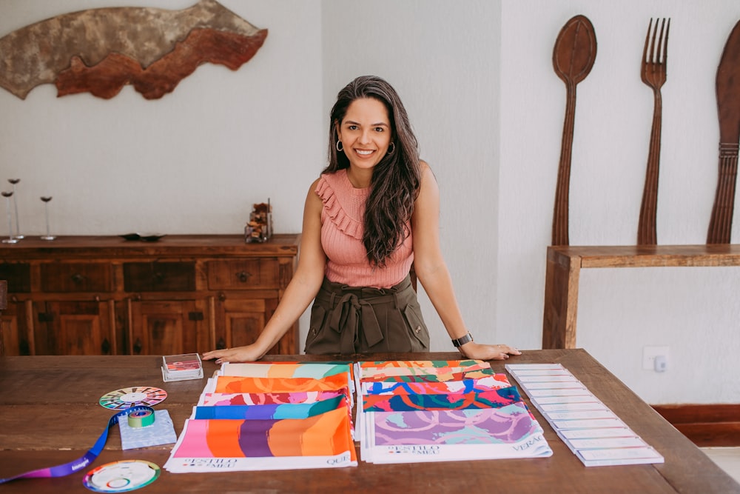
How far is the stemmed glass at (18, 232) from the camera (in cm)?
362.5
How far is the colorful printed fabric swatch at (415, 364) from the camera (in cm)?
167.9
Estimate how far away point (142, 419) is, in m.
1.327
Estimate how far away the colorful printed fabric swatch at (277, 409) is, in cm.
137.1
